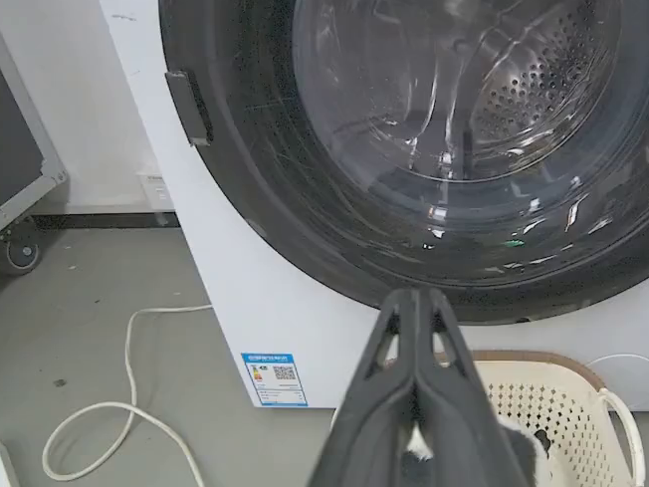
Q1. the surface at column 152, row 450 further from lens than the surface at column 354, row 72
Reply YES or NO.
A1. YES.

Q2. Looking at this photo, what's the depth of the surface at column 367, row 112 (mm)? Answer in a sentence.
A2. It's 474 mm away.

Q3. Can you measure the surface at column 354, row 72 to the surface at column 367, row 112 (mm)? Answer in a sentence.
A3. I'd say 38 mm.

